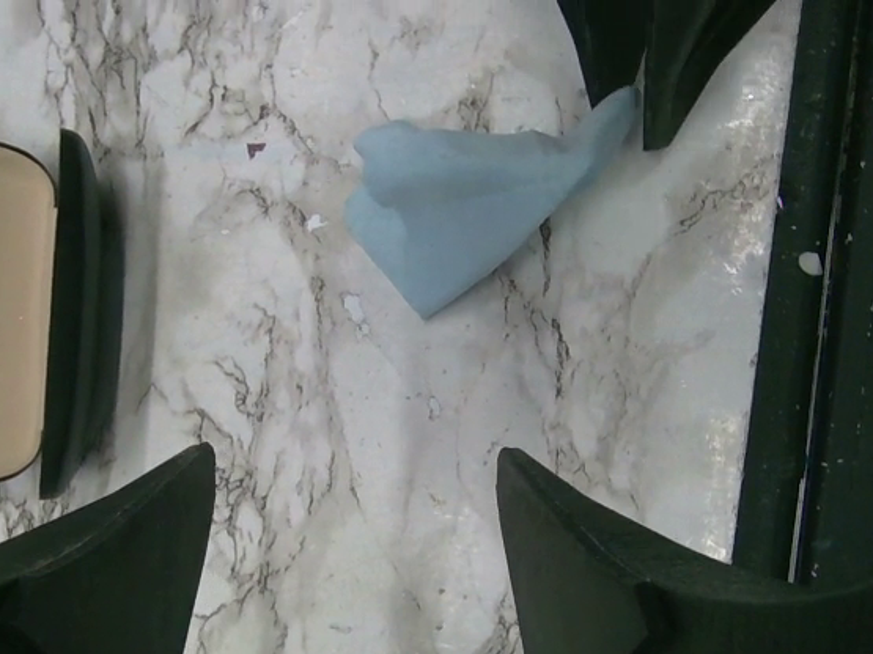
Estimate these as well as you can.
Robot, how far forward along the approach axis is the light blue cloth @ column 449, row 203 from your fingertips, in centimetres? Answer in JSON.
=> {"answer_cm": 10.3}
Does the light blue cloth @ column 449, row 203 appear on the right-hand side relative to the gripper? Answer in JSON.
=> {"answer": true}
